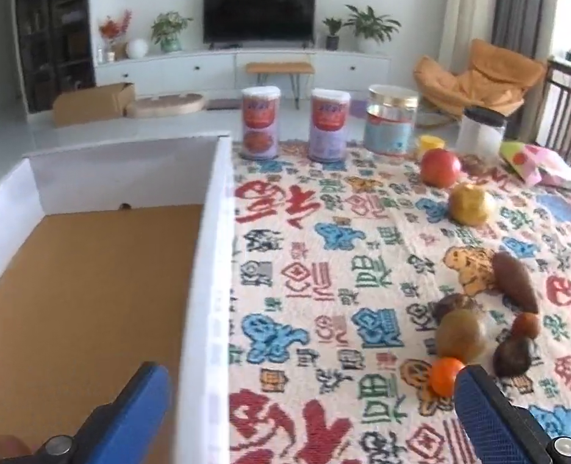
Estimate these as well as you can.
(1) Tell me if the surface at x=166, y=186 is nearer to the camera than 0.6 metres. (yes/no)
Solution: Yes
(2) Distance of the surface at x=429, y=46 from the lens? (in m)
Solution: About 2.72 metres from the camera.
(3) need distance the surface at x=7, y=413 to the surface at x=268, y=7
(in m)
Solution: The distance is about 3.03 metres.
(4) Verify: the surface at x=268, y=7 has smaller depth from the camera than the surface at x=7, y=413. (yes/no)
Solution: No
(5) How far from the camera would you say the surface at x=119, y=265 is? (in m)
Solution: About 0.40 metres from the camera.
